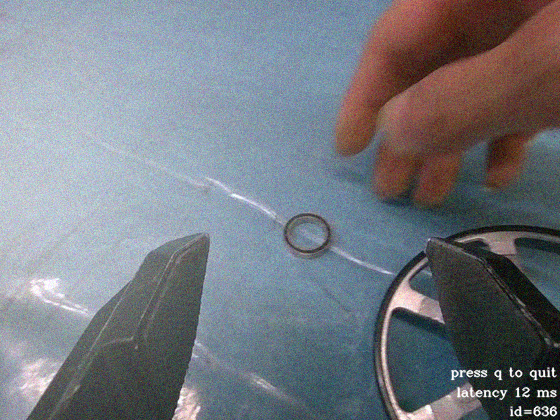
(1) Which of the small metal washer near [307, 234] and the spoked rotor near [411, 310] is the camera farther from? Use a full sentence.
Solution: Checking the small metal washer near [307, 234] against the spoked rotor near [411, 310], the farther from the camera turns out to be the small metal washer.
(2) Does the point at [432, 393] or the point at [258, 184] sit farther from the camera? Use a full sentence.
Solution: In this photo, of the point at [432, 393] and the point at [258, 184], the more distant one is the point at [258, 184].
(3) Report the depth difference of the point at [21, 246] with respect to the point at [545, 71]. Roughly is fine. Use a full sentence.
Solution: Relative to the point at [545, 71], the point at [21, 246] is further back by 0.08 metres.
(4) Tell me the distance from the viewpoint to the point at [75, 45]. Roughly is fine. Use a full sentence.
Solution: The z-distance from the camera to the point at [75, 45] is 0.24 metres.
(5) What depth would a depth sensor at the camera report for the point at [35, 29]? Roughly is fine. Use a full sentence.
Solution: The camera sees the point at [35, 29] at a depth of 0.25 metres.
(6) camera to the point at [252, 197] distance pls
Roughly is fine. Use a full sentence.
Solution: Measured from the camera, the point at [252, 197] is 0.16 metres away.
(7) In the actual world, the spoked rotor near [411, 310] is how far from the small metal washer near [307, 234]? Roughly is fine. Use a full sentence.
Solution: The real-world distance between the spoked rotor near [411, 310] and the small metal washer near [307, 234] is approximately 0.05 metres.
